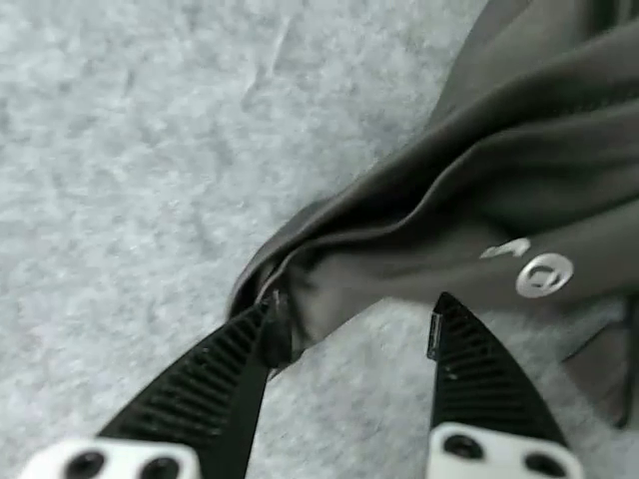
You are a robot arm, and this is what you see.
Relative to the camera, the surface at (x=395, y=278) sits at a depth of 15.2 cm.
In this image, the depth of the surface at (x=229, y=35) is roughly 15.7 cm.
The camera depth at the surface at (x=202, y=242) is 16.5 cm.
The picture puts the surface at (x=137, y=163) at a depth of 16.2 cm.
